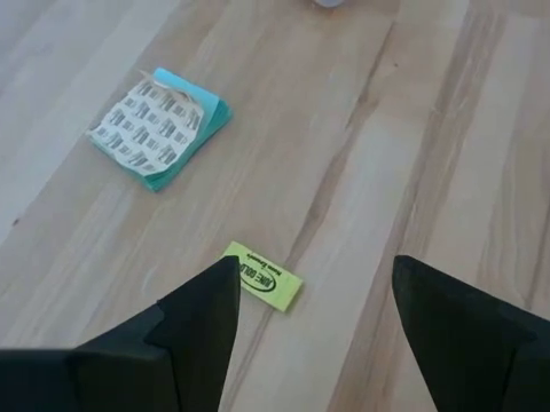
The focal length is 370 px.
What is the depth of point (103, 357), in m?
0.042
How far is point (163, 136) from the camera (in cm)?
25.0
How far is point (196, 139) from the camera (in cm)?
24.5
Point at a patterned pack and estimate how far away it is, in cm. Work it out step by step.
Pixel: (158, 124)
Opposite edges: (121, 167), (195, 85)
Size in the image = √((195 − 121)² + (167 − 85)²) = 110 px
Physical size ≈ 7.5 cm
Depth = focal length × physical size / size in the image = 370 × 7.5 / 110 = 25.2 cm
